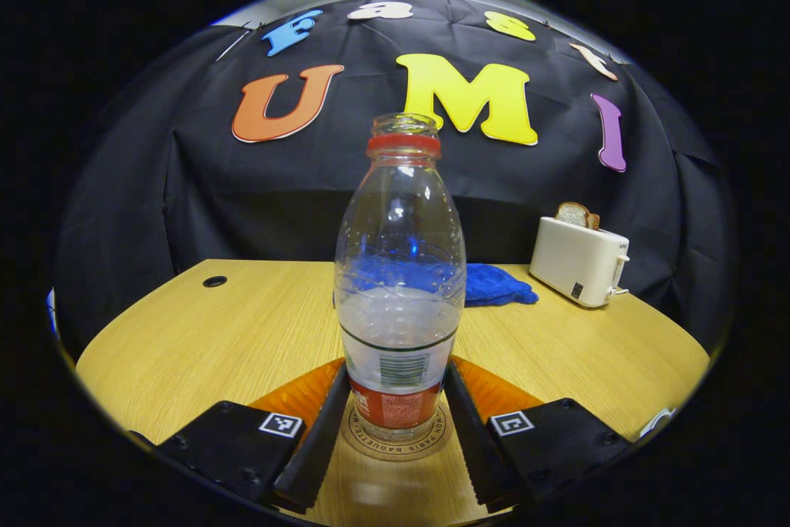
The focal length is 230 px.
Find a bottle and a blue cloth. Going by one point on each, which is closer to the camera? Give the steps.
Bottle: pixel (399, 269), depth: about 8.4 cm
Blue cloth: pixel (494, 290), depth: about 33.9 cm
Depths: 8.4 < 33.9
Closer: bottle
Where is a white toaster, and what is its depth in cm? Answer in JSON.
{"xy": [578, 257], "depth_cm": 31.6}
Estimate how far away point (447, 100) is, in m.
0.386
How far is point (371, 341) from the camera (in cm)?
9.2
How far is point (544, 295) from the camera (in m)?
0.372
